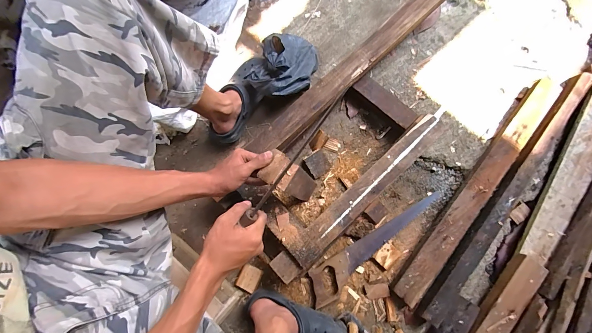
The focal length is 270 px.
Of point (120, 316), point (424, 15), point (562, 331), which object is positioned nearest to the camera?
point (120, 316)

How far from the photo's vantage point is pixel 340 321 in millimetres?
681

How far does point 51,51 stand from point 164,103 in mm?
200

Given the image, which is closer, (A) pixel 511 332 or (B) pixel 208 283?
(B) pixel 208 283

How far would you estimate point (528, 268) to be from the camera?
65.9 centimetres

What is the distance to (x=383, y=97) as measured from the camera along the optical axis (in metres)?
0.785

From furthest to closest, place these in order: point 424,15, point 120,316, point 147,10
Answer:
point 424,15, point 147,10, point 120,316

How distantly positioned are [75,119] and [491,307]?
0.891 m

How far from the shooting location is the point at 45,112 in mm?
321

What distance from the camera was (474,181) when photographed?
28.43 inches

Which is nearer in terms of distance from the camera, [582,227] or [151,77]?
[151,77]

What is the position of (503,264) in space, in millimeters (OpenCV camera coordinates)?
(545, 258, 719)

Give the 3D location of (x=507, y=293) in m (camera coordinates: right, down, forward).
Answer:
(0.505, 0.302, 0.652)

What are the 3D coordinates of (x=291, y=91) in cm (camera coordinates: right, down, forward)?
(-1.2, -20.9, 76.2)

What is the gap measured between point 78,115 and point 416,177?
0.785m

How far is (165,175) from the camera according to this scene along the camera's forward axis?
416 millimetres

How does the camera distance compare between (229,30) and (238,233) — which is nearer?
(238,233)

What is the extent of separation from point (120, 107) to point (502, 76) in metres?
1.012

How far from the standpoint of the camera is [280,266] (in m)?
0.635

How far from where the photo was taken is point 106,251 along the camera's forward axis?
1.296 feet

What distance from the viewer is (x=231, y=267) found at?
401mm

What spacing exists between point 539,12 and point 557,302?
0.896 meters

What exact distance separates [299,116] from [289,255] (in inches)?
13.77
